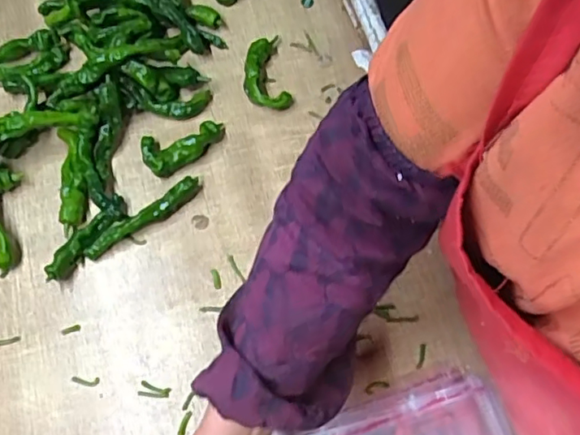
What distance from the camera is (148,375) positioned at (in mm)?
562

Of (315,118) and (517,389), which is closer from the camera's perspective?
(517,389)

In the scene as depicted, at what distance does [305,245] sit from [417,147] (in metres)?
0.10

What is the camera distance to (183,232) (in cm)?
61.9

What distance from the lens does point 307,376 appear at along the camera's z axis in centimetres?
41.0

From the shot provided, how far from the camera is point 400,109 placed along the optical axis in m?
0.32

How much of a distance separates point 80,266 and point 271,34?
354 mm

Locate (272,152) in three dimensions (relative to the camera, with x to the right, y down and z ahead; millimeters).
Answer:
(-20, -74, 656)

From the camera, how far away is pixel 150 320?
0.58 metres

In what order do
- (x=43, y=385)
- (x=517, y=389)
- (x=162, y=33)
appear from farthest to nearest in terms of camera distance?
1. (x=162, y=33)
2. (x=43, y=385)
3. (x=517, y=389)

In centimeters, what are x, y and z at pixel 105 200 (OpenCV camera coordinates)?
(-19.6, -1.8, 60.3)

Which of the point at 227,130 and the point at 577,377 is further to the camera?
the point at 227,130

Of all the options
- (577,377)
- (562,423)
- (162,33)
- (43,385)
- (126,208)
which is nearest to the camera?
(577,377)

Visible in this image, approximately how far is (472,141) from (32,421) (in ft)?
1.58

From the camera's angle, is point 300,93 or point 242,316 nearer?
point 242,316

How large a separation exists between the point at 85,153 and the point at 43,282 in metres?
0.14

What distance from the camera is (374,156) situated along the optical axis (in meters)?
0.34

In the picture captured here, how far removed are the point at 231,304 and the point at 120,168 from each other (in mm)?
293

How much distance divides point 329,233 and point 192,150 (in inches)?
11.87

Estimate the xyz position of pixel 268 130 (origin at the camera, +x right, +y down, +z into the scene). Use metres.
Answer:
(-0.025, -0.101, 0.661)

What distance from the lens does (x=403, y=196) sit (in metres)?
0.35

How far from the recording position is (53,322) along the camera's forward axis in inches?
22.98

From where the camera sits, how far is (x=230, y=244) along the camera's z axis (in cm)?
61.1
